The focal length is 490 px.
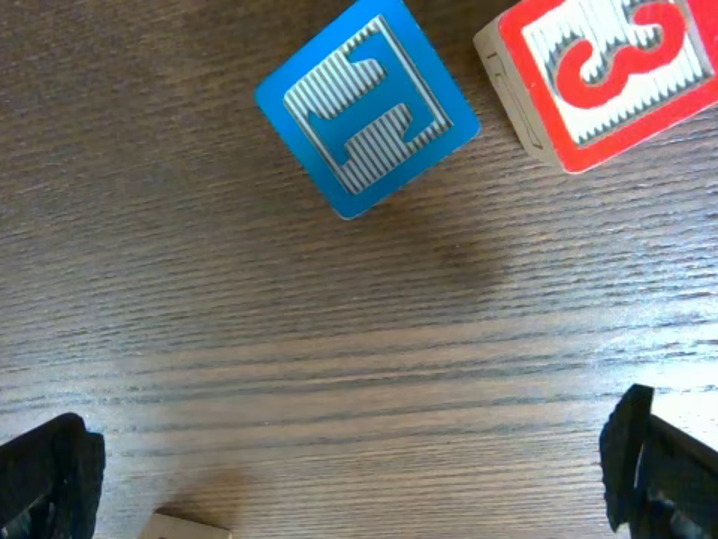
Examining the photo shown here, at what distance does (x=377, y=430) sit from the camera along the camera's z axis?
14.8cm

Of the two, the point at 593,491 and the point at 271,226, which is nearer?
the point at 271,226

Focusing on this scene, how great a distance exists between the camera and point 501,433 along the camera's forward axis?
0.14 meters

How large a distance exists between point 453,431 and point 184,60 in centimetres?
12.5

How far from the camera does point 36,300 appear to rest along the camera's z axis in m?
0.14

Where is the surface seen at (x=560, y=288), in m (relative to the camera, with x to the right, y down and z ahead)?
(0.051, 0.005, 0.128)

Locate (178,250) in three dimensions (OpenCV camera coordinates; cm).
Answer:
(-5.0, -0.5, 13.2)

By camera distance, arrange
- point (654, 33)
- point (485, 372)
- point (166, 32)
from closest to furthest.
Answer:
1. point (654, 33)
2. point (166, 32)
3. point (485, 372)

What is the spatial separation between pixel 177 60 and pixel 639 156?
0.11m

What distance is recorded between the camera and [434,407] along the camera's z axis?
0.470 feet

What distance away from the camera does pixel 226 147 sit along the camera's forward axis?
0.12 m

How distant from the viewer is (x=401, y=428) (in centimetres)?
14.7

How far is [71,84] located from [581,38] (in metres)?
0.12

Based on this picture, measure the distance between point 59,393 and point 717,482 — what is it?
0.557 feet

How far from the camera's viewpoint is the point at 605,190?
0.389 feet

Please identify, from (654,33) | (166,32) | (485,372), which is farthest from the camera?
(485,372)

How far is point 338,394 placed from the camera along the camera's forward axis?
0.472 feet

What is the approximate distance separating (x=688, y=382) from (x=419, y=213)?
3.37 inches

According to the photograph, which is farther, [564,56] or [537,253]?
[537,253]

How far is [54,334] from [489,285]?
13.1 centimetres

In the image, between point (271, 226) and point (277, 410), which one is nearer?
point (271, 226)

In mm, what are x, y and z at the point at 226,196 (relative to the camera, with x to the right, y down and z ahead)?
(-35, -19, 126)

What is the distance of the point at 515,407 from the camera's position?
5.55 inches
